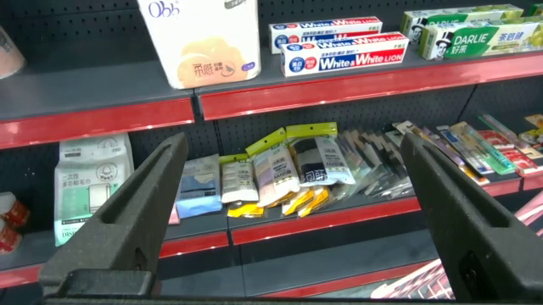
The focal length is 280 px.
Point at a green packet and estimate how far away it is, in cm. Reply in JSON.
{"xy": [468, 39], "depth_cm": 47.4}
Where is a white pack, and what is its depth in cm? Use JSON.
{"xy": [202, 30], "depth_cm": 39.4}
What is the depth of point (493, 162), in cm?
85.8
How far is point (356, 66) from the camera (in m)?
0.47
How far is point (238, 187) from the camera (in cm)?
77.9
